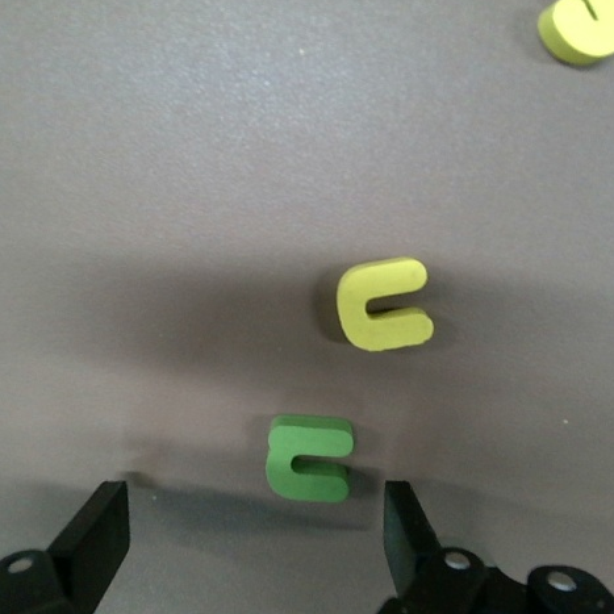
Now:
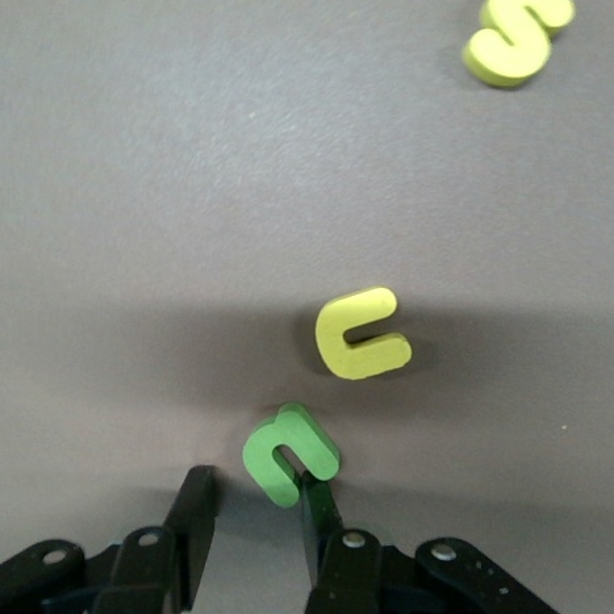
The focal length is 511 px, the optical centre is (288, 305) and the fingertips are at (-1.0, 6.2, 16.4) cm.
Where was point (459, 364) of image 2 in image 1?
[479, 346]
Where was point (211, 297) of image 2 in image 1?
[229, 245]
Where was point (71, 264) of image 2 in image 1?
[79, 188]
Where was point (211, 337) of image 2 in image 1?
[222, 289]
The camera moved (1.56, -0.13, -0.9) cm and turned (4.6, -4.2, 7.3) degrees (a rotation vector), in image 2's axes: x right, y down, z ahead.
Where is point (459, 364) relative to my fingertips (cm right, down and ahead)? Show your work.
In image 1: (479, 346)
Lens distortion: small
With the camera's turn undone = (479, 346) rotated by (-4.6, 4.2, -7.3) degrees = (531, 361)
Disparity in x = 531 − 459 = 72 px
Pixels from centre = 531 − 288 = 243 px
Depth = (focal length × move right − pixels from centre × move ahead) / disparity = (511 × 1.56 − 243 × (-0.9)) / 72 = (797.16 − (-218.7)) / 72 = 1015.86 / 72 = 14.1 cm
Right of the camera = (x − centre x) × depth / focal length = (459 − 288) × 14.1 / 511 = 4.7 cm
Down from the camera = (y − centre y) × depth / focal length = (364 − 305) × 14.1 / 511 = 1.6 cm
Offset = (right, down, depth) − fingertips = (4.7, 1.6, 14.1) − (-1.0, 6.2, 16.4) = (5.7, -4.6, -2.3) cm
Would closing now pinch that exact spot? no
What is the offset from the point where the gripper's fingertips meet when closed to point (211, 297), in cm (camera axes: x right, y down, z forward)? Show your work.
In image 1: (229, 245)
Lens distortion: small
With the camera's turn undone = (229, 245) rotated by (-4.6, 4.2, -7.3) degrees = (262, 292)
Disparity in x = 262 − 211 = 51 px
Pixels from centre = 262 − 288 = -26 px
Depth = (focal length × move right − pixels from centre × move ahead) / disparity = (511 × 1.56 − (-26) × (-0.9)) / 51 = (797.16 − 23.4) / 51 = 773.76 / 51 = 15.2 cm
Right of the camera = (x − centre x) × depth / focal length = (211 − 288) × 15.2 / 511 = -2.3 cm
Down from the camera = (y − centre y) × depth / focal length = (297 − 305) × 15.2 / 511 = -0.2 cm
Offset = (right, down, depth) − fingertips = (-2.3, -0.2, 15.2) − (-1.0, 6.2, 16.4) = (-1.3, -6.4, -1.2) cm
Would closing now pinch that exact spot? no
